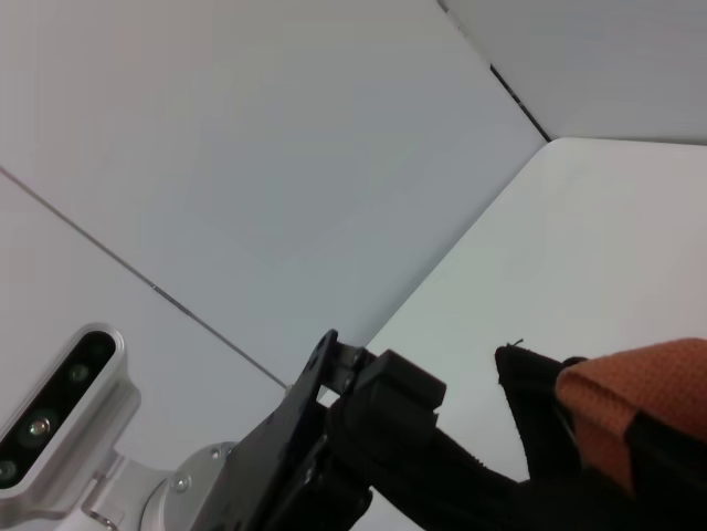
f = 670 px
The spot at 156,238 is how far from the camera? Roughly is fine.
62 centimetres
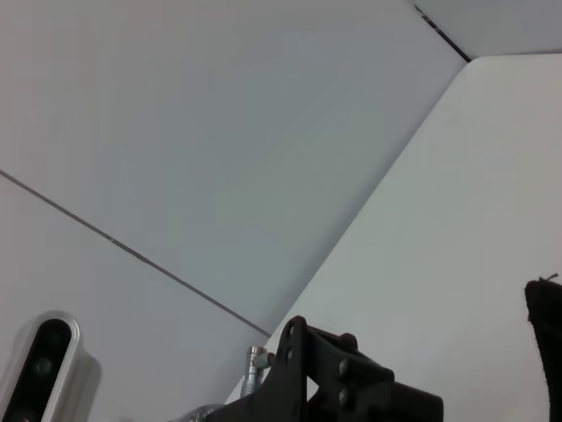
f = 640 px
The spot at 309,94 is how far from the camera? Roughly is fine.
69 centimetres
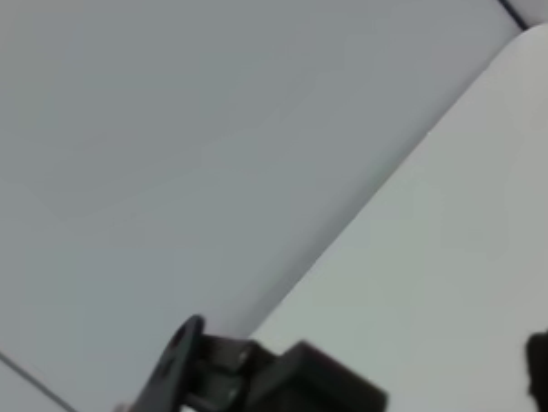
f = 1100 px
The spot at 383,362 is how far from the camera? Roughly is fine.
60 centimetres
